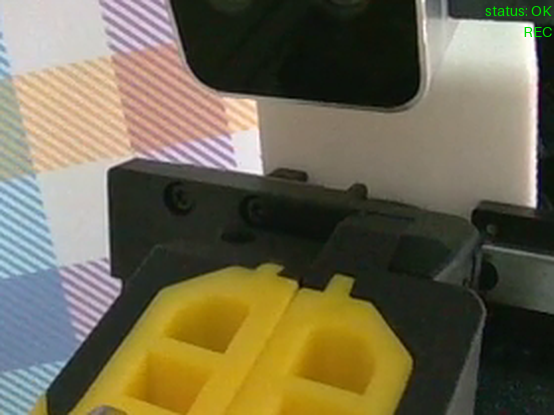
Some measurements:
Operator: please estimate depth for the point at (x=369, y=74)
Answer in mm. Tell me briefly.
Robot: 117 mm from the camera.
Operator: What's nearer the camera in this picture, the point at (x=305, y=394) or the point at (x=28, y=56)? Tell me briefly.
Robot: I'd say the point at (x=305, y=394).
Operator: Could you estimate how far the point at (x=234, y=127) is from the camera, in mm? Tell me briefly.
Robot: Depth: 686 mm.
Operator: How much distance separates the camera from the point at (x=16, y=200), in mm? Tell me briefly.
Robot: About 676 mm.
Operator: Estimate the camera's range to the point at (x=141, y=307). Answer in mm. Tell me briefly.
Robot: 113 mm.
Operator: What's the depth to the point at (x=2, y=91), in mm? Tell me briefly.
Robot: It's about 655 mm away.
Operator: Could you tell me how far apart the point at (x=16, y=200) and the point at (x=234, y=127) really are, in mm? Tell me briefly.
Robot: Just about 204 mm.
